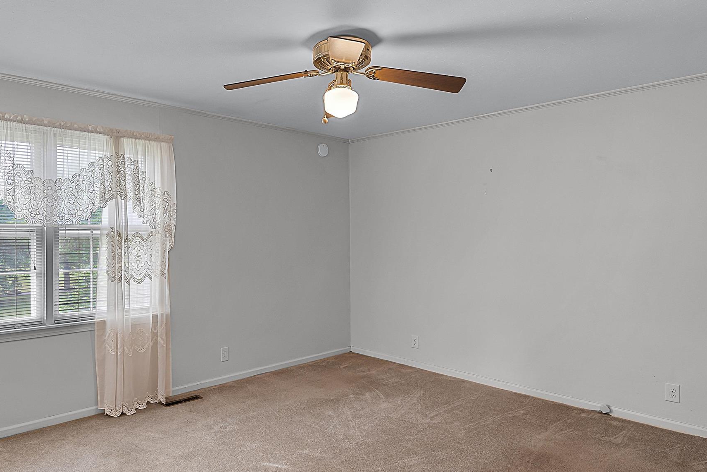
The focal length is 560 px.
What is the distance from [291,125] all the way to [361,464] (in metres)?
3.14

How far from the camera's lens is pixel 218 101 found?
14.2ft

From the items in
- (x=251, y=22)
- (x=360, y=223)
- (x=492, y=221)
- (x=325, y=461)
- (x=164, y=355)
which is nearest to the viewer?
(x=251, y=22)

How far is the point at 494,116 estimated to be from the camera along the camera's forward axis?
505cm

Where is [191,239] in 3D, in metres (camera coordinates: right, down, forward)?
(-1.39, 0.03, 4.61)

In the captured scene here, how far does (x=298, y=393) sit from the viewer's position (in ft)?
15.4

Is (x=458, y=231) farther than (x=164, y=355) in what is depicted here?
Yes

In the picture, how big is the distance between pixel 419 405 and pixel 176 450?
6.38 ft

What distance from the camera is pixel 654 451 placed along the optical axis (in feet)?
12.6

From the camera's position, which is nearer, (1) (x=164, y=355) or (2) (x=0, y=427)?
(2) (x=0, y=427)

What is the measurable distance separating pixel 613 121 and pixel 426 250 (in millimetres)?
1891

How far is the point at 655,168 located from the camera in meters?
4.31

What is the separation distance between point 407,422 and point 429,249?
6.11 feet

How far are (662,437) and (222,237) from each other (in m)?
3.55

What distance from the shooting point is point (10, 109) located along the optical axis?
3.47 meters

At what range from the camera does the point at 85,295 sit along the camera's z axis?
394 cm

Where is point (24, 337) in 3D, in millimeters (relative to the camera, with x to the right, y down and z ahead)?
(-2249, 695, 3563)

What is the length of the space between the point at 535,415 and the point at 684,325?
1168mm

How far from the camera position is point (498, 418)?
429 centimetres

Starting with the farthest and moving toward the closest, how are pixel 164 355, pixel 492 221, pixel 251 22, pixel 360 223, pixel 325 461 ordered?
pixel 360 223 > pixel 492 221 > pixel 164 355 > pixel 325 461 > pixel 251 22

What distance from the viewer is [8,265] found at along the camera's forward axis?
11.6ft

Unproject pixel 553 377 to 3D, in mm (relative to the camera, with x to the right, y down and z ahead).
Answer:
(1558, 1129, 4790)

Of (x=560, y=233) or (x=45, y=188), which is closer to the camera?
(x=45, y=188)
